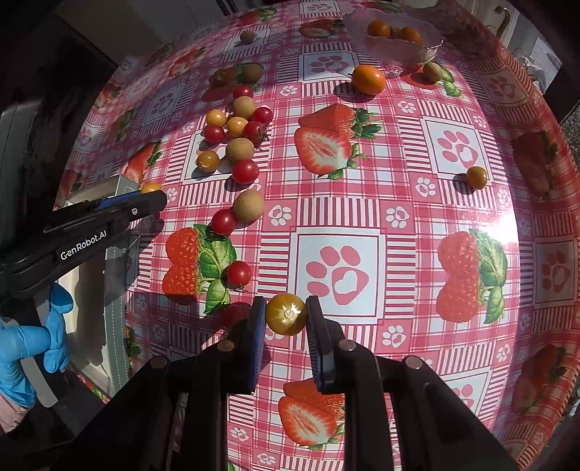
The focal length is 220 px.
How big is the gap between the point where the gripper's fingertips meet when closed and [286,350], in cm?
6.3

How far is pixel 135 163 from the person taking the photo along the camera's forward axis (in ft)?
0.838

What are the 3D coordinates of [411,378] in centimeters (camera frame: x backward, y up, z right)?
(-5.5, -4.3, 4.1)

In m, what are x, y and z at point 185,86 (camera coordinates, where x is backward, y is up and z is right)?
(-0.260, 0.256, -0.158)

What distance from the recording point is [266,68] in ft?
0.739

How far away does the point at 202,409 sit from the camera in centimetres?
4.5

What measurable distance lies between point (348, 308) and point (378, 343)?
39 mm

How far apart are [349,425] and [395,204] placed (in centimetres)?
16.6

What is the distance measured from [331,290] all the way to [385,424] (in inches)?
5.07

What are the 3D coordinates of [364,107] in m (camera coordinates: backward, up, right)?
(-0.186, 0.144, 0.082)

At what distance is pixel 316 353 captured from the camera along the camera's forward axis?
76mm

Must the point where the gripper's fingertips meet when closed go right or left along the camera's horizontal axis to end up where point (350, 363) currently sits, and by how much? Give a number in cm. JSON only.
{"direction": "right", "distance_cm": 2.2}

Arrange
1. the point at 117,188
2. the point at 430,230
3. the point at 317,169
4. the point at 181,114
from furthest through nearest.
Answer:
the point at 181,114 > the point at 117,188 > the point at 317,169 > the point at 430,230

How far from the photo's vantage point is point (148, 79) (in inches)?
12.23

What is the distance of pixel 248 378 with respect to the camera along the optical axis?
6.3 centimetres

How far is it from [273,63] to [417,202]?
0.253 metres

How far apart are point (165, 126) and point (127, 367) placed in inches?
13.04

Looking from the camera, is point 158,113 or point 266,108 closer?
point 266,108

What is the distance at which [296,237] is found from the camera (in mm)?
182

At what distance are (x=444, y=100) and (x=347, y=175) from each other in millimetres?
169

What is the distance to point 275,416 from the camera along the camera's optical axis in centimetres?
16.0

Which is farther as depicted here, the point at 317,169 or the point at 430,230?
the point at 317,169

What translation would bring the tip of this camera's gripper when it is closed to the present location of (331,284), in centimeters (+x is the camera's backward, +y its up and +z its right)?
(-3.9, 0.8, 3.5)

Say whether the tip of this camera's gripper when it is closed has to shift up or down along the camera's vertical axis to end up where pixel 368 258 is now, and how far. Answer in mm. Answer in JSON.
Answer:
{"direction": "up", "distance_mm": 27}

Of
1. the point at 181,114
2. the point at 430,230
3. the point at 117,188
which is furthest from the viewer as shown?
the point at 181,114

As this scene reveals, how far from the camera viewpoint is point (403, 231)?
0.162m
